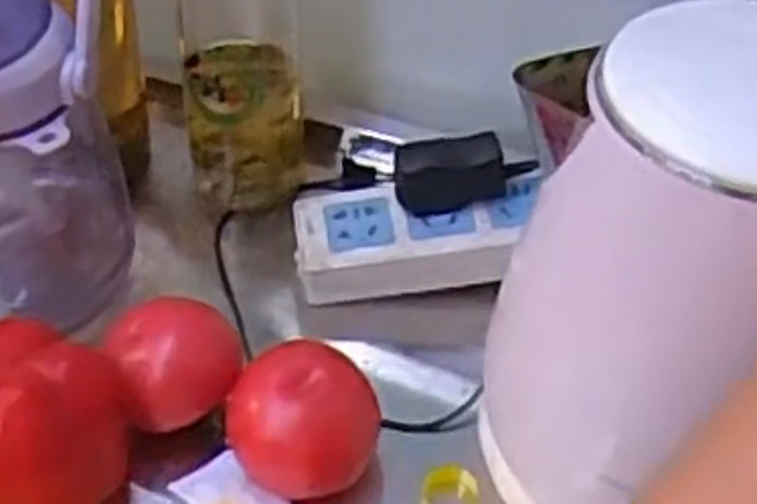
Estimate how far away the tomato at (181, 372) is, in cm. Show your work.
Endpoints: (148, 299), (198, 421)
Actual span ≈ 6.2 cm
Apparent span = sqrt((198 - 148)^2 + (421 - 299)^2) = 132 px
Focal length ≈ 1200 px
Distance = focal length * actual span / apparent span = 1200 * 6.2 / 132 = 56.4 cm
